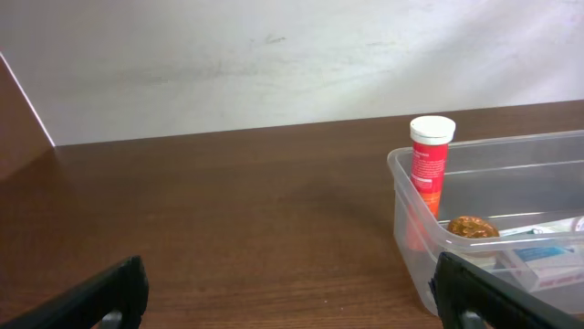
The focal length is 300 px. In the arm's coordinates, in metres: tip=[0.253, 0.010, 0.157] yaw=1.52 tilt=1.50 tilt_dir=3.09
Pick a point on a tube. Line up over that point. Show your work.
Tube: at (429, 164)
Where the gripper would land: below the image
Offset right in the image ≈ 0.111 m
Offset up in the image ≈ 0.151 m
Image right, in the arm's axes = (cos(yaw), sin(yaw)) = (cos(1.52), sin(1.52)) = (0.051, 0.999)
Image up, in the arm's axes = (-sin(yaw), cos(yaw)) = (-0.999, 0.051)
Move = offset right × image right + offset up × image up = 0.111 × (0.051, 0.999) + 0.151 × (-0.999, 0.051) = (-0.145, 0.119) m
Target = tip + move = (0.253, 0.010) + (-0.145, 0.119) = (0.108, 0.129) m
Distance to move = √((-0.145)² + 0.119²) = 0.188 m
Already lined up (within 0.02 m)? 0.188 ≥ 0.02, so no
